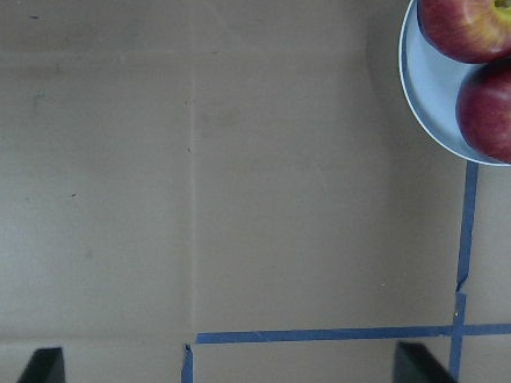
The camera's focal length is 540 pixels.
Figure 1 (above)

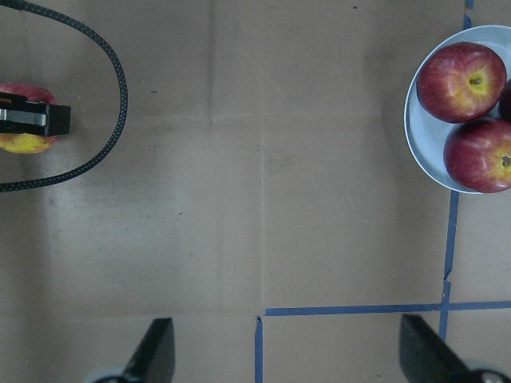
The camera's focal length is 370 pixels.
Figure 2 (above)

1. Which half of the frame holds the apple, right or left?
Right
